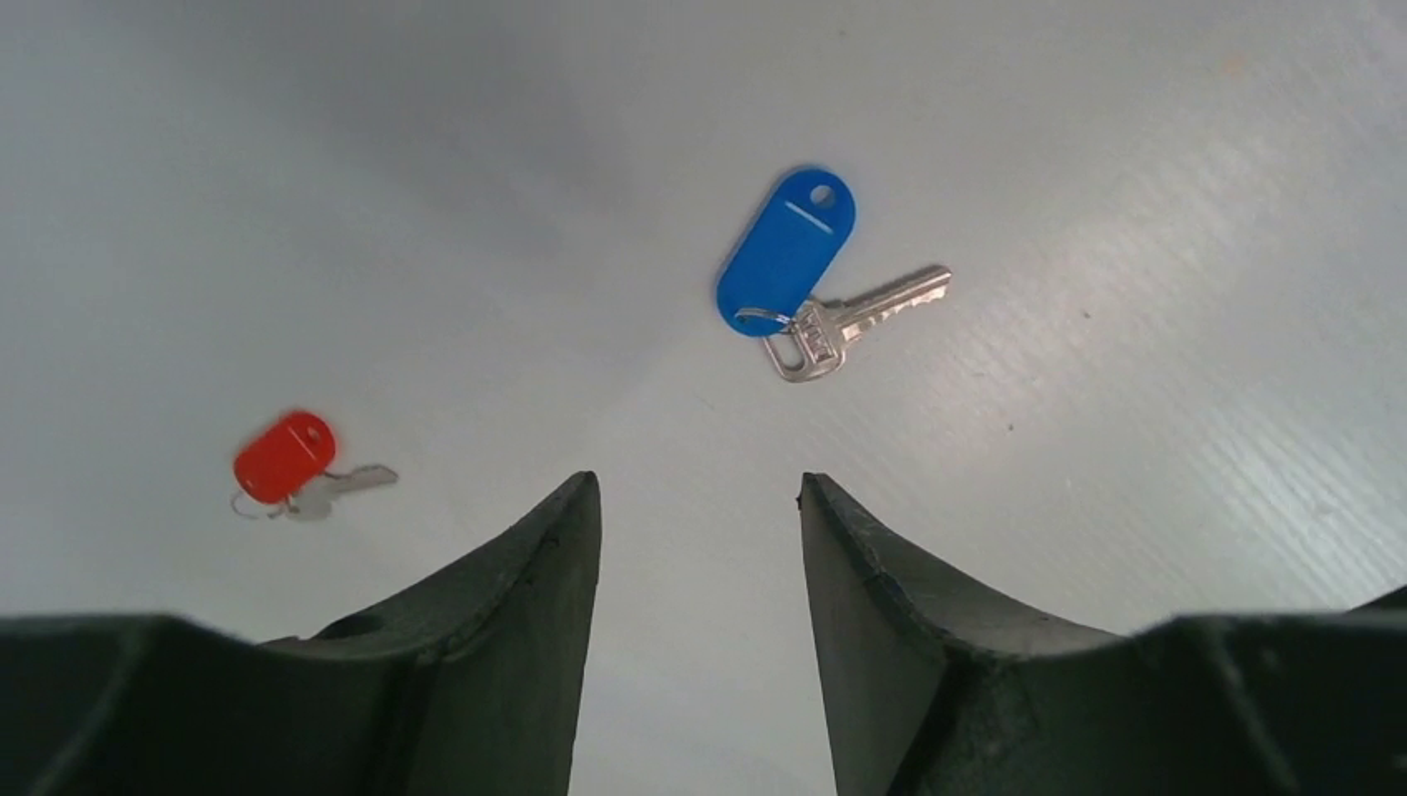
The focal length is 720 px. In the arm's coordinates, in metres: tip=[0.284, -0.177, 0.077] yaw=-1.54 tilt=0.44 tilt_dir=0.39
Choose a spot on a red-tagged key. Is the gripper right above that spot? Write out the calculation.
Red-tagged key: at (286, 456)
Where the gripper would land: (738, 359)
Offset right in the picture ≈ -0.157 m
Offset up in the picture ≈ -0.045 m
Picture right, in the arm's axes = (cos(yaw), sin(yaw)) = (cos(-1.54), sin(-1.54)) = (0.031, -1.000)
Picture up, in the arm's axes = (-sin(yaw), cos(yaw)) = (1.000, 0.031)
Move = offset right × picture right + offset up × picture up = -0.157 × (0.031, -1.000) + (-0.045) × (1.000, 0.031) = (-0.050, 0.156) m
Goal = tip + move = (0.284, -0.177) + (-0.050, 0.156) = (0.234, -0.021) m
Distance to move = √((-0.050)² + 0.156²) = 0.164 m
Lined up (within 0.02 m)? 0.164 ≥ 0.02, so no
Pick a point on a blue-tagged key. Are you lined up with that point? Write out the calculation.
Blue-tagged key: at (803, 223)
Where the gripper would land: (738, 359)
Offset right in the picture ≈ 0.016 m
Offset up in the picture ≈ 0.042 m
Picture right, in the arm's axes = (cos(yaw), sin(yaw)) = (cos(-1.54), sin(-1.54)) = (0.031, -1.000)
Picture up, in the arm's axes = (-sin(yaw), cos(yaw)) = (1.000, 0.031)
Move = offset right × picture right + offset up × picture up = 0.016 × (0.031, -1.000) + 0.042 × (1.000, 0.031) = (0.042, -0.015) m
Goal = tip + move = (0.284, -0.177) + (0.042, -0.015) = (0.326, -0.192) m
Distance to move = √(0.042² + (-0.015)²) = 0.045 m
Lined up (within 0.02 m)? 0.045 ≥ 0.02, so no
